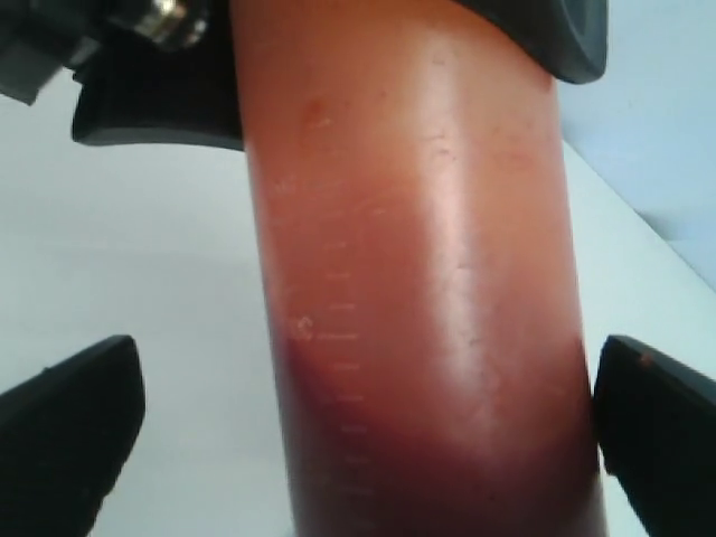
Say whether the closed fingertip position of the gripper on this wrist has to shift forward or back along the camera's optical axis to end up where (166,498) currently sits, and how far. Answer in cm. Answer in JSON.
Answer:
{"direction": "forward", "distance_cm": 12.5}

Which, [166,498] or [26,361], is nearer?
[166,498]

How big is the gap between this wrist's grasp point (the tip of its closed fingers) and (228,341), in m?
0.22

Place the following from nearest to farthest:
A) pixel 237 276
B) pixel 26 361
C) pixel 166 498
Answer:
pixel 166 498, pixel 26 361, pixel 237 276

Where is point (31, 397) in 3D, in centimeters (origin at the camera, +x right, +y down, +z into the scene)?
(-4.5, 2.1, 7.8)

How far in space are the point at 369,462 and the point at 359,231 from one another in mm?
34

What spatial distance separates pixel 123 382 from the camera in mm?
94

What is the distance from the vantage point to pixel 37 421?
7.7 cm

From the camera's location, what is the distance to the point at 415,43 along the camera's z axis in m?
0.08

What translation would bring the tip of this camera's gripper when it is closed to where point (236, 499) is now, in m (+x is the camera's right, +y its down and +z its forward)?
(-0.056, 0.082, 0.133)

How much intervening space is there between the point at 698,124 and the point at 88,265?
0.51 meters

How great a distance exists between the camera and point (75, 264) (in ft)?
1.14

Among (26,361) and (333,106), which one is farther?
(26,361)

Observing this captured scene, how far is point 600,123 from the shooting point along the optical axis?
0.58m

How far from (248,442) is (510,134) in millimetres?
238

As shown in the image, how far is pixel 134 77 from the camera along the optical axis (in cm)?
10.5

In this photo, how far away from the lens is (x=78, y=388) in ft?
0.28

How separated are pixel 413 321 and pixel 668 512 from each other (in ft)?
0.14

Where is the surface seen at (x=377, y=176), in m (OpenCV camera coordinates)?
(0.003, -0.010, 0.079)

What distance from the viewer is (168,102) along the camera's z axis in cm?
10.7

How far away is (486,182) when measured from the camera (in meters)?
0.08

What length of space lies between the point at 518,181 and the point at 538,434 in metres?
0.04

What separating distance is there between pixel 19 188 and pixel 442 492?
0.41 metres

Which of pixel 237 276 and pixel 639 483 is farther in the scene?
pixel 237 276

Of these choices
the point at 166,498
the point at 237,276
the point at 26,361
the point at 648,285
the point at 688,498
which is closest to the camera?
the point at 688,498

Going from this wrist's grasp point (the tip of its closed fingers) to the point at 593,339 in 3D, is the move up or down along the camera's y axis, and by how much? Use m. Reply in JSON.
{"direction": "down", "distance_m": 0.034}

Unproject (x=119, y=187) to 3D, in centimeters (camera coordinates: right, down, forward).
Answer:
(-17.9, -4.4, 41.8)
